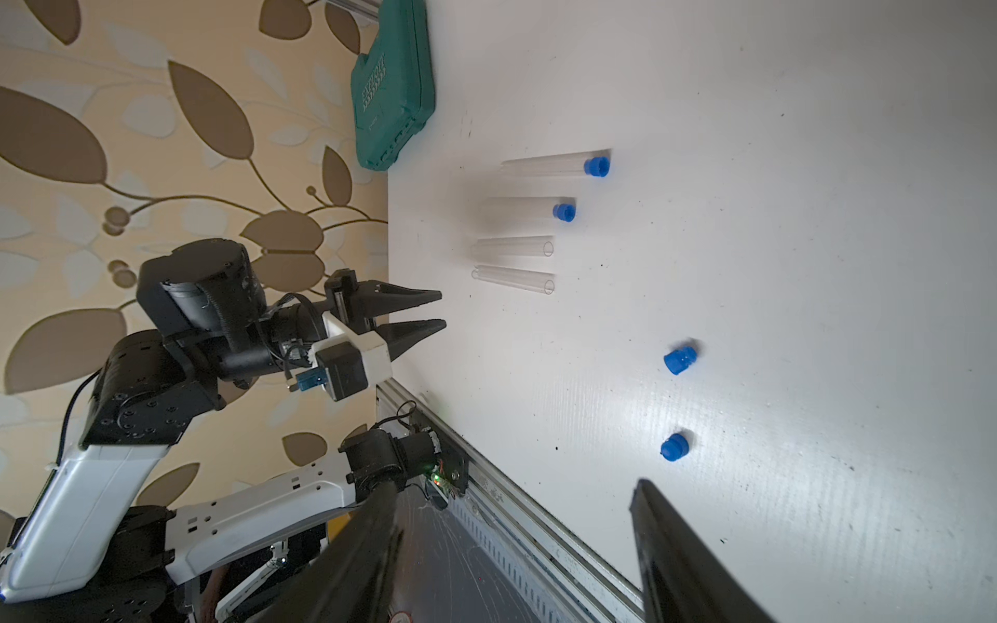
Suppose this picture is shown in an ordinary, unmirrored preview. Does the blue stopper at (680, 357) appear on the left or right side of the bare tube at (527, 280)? right
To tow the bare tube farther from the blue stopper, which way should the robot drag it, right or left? left
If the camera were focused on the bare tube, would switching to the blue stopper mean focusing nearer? yes
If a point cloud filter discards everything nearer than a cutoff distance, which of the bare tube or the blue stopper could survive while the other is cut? the bare tube
